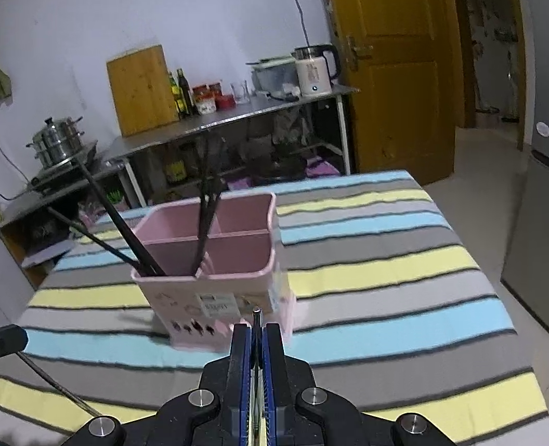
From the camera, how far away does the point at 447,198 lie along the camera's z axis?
5.914 feet

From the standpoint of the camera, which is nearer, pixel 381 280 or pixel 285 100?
pixel 381 280

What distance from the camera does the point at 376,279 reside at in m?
0.38

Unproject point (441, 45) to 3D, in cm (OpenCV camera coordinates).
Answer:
(102.4, -109.9, 153.4)

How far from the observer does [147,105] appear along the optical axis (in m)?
1.49

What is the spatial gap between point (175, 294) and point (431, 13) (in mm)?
2015

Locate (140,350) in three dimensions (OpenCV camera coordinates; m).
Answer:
(-0.162, 0.153, 0.342)

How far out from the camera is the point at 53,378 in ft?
1.03

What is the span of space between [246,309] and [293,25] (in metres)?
1.78

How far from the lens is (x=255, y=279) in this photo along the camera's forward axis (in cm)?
26.8

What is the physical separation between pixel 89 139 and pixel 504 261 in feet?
7.32

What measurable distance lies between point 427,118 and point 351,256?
171.0 centimetres

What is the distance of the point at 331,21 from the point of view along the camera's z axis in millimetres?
1631

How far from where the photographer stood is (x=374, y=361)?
0.28m

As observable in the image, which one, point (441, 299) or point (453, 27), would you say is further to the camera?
point (453, 27)

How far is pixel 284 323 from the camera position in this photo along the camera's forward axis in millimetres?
325

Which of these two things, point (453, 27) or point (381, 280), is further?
point (453, 27)

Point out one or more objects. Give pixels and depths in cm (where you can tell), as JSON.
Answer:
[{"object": "steamer pot", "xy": [60, 139], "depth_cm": 117.9}, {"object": "slim metal-tipped chopstick", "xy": [256, 321]}, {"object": "yellow door", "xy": [385, 35], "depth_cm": 141.6}, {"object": "wooden cutting board", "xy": [143, 90], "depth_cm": 145.1}, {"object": "white kettle", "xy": [315, 69], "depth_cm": 130.4}, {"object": "metal shelf counter", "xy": [234, 113], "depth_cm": 135.9}]
